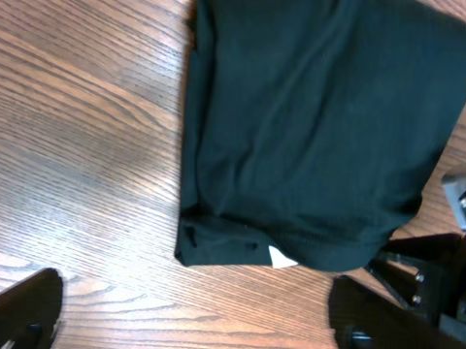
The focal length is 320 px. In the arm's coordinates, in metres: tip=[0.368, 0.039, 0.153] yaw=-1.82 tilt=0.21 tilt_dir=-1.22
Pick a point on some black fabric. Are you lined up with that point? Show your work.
Black fabric: at (331, 81)
Going straight down, the gripper lands at: (160, 150)
Offset right in the picture: about 0.134 m
Offset up in the picture: about 0.052 m
Picture right, in the arm's axes = (cos(yaw), sin(yaw)) = (cos(-1.82), sin(-1.82)) = (-0.247, -0.969)
Picture up, in the arm's axes = (-sin(yaw), cos(yaw)) = (0.969, -0.247)
Move = offset right * picture right + offset up * picture up = 0.134 * (-0.247, -0.969) + 0.052 * (0.969, -0.247) = (0.017, -0.143) m
New position = tip + move = (0.368, 0.039) + (0.017, -0.143) = (0.385, -0.104) m
Distance to move = sqrt(0.017^2 + (-0.143)^2) = 0.144 m
Lined up (within 0.02 m)? 0.144 >= 0.02, so no
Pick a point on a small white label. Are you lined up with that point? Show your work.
Small white label: at (282, 262)
Going straight down, the gripper lands at: (160, 150)
Offset right in the picture: about 0.110 m
Offset up in the picture: about -0.113 m
Picture right, in the arm's axes = (cos(yaw), sin(yaw)) = (cos(-1.82), sin(-1.82)) = (-0.247, -0.969)
Picture up, in the arm's axes = (-sin(yaw), cos(yaw)) = (0.969, -0.247)
Move = offset right * picture right + offset up * picture up = 0.110 * (-0.247, -0.969) + (-0.113) * (0.969, -0.247) = (-0.137, -0.079) m
New position = tip + move = (0.368, 0.039) + (-0.137, -0.079) = (0.231, -0.040) m
Distance to move = sqrt((-0.137)^2 + (-0.079)^2) = 0.158 m
Lined up (within 0.02 m)? 0.158 >= 0.02, so no
